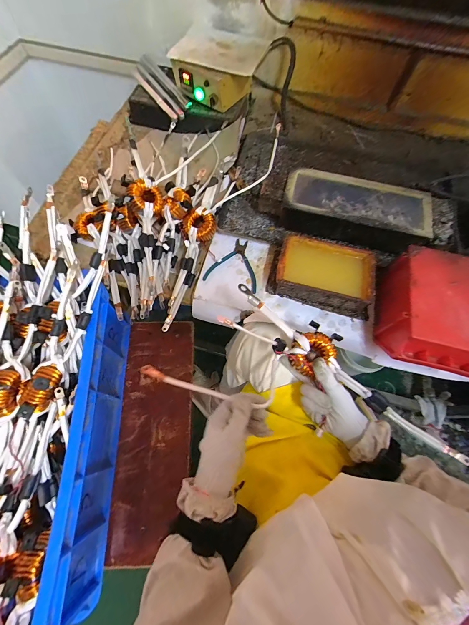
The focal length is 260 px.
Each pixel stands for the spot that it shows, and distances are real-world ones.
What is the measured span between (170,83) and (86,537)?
1.212 metres

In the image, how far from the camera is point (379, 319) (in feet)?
2.061

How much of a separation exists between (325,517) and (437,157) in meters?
1.101

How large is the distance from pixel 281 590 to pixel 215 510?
0.135 metres

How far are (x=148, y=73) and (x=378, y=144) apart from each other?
88.0cm

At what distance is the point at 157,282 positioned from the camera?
24.08 inches

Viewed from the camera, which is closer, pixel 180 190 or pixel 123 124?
pixel 180 190

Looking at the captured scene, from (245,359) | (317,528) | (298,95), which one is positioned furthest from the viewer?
(298,95)

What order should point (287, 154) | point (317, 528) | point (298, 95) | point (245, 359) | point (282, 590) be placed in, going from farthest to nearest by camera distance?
1. point (298, 95)
2. point (287, 154)
3. point (245, 359)
4. point (317, 528)
5. point (282, 590)

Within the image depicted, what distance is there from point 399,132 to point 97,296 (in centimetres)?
116.9

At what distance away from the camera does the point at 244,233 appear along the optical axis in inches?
26.72

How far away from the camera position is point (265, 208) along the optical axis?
2.189 ft

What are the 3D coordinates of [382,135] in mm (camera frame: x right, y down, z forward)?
(569, -679, 1011)

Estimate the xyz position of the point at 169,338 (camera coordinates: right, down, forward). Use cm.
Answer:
(-17.4, 6.9, 70.6)

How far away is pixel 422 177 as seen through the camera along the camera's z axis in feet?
2.938

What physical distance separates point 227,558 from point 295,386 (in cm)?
26.3

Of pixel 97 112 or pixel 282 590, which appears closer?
pixel 282 590

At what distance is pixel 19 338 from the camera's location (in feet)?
1.573

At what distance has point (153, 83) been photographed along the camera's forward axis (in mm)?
849

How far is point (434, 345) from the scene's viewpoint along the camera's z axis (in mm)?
470

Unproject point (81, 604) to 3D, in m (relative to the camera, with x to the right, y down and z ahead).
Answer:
(-0.265, 0.507, 0.457)

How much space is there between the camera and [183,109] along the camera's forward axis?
798mm

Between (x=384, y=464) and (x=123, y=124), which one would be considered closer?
(x=384, y=464)
